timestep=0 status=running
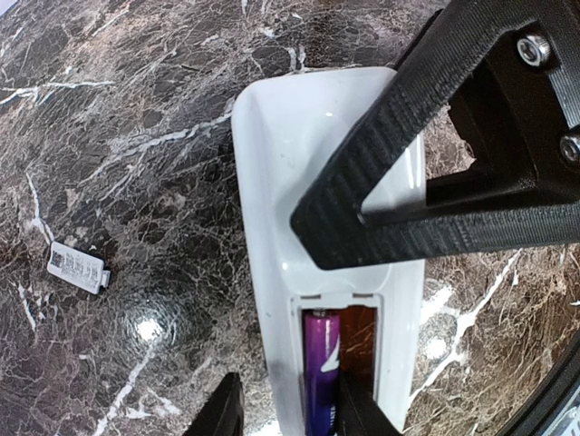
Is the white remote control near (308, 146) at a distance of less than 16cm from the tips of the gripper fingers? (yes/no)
Yes.
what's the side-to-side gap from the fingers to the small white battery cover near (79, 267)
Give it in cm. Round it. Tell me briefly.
Should be 14cm to the left.
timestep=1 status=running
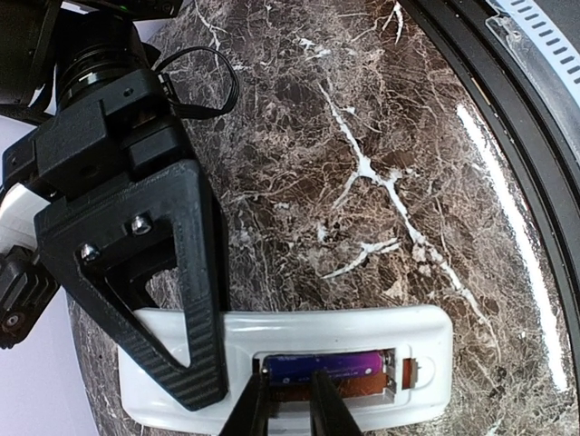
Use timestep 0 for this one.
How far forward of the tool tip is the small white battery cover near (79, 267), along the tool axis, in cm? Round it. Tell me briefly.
The small white battery cover near (79, 267) is 9cm ahead.
